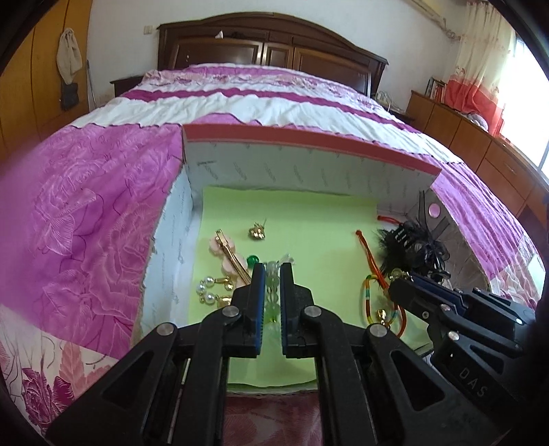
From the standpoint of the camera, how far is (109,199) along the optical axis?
16.6 centimetres

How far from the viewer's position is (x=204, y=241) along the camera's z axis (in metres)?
0.171

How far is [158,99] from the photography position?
0.523 m

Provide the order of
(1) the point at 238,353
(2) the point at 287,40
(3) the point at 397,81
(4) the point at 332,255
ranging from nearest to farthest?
(1) the point at 238,353
(4) the point at 332,255
(2) the point at 287,40
(3) the point at 397,81

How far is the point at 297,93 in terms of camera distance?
76.1cm

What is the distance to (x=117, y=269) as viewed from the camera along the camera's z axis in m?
0.130

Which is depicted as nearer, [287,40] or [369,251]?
[369,251]

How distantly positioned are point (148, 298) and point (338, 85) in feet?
5.414

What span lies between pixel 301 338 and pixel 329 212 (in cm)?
15.9

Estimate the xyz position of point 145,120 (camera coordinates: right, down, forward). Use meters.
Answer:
(-0.276, -0.215, 0.366)

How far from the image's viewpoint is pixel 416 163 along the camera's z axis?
0.177m

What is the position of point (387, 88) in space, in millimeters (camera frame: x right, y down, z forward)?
(1168, -1308, 1583)

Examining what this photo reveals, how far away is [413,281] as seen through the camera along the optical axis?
12.4 cm

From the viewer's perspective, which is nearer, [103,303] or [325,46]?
[103,303]

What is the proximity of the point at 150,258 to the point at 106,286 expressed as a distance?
0.069 metres

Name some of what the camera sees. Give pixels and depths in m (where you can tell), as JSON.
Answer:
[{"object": "green-lined white cardboard box", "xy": [309, 165], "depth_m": 0.181}, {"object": "pale translucent bead bracelet", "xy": [273, 292]}, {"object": "pink-and-white floral bed", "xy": [86, 206]}, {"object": "small gold stud", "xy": [256, 232], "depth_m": 0.180}]

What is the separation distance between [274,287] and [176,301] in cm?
6.8

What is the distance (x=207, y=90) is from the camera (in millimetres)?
672
